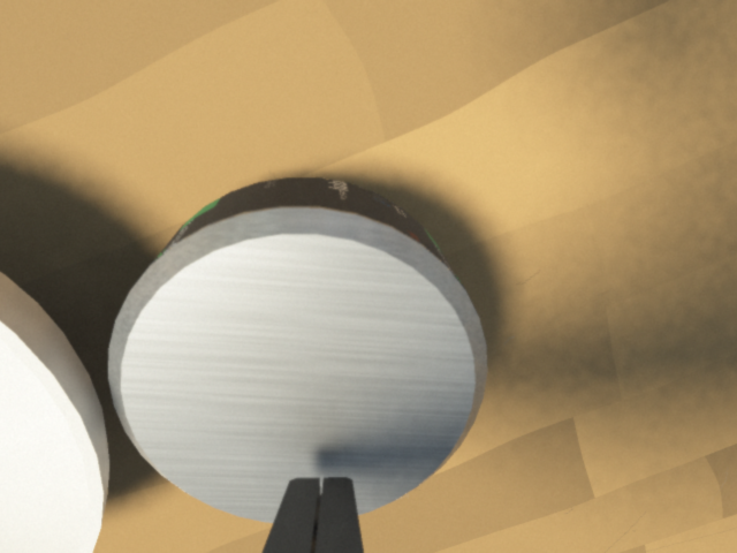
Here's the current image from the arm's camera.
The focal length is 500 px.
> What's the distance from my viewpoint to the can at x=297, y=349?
Estimated at 10.5 centimeters.
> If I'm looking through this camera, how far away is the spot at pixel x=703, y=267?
Depth: 14.6 centimeters.
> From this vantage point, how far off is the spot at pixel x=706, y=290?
Roughly 15.0 centimeters from the viewpoint.
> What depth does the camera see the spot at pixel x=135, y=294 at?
The depth is 10.0 centimeters.
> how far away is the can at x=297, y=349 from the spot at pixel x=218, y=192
Around 4.7 centimeters, point to point.
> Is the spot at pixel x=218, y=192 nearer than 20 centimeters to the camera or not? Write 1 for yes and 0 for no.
1
